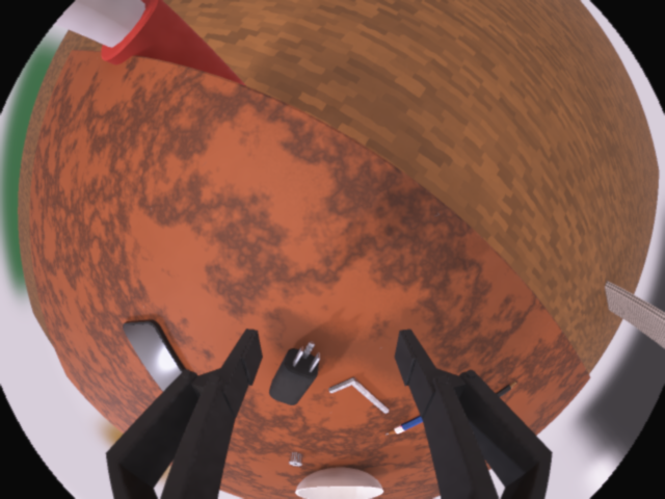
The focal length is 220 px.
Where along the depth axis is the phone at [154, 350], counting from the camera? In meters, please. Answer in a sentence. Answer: The distance between the lens and the phone at [154, 350] is 0.166 m.
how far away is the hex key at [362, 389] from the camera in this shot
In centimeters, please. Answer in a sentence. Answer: From the viewpoint of this photo, the hex key at [362, 389] is 17.2 cm away.
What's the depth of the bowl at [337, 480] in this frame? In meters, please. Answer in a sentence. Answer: The depth of the bowl at [337, 480] is 0.190 m.
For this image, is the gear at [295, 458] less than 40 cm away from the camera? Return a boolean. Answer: True
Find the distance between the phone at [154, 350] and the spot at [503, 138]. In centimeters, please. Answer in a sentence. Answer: The actual distance between the phone at [154, 350] and the spot at [503, 138] is close to 127.0 cm.
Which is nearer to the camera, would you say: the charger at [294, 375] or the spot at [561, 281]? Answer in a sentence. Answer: Of the two, the charger at [294, 375] and the spot at [561, 281], the one nearest the camera is the charger at [294, 375].
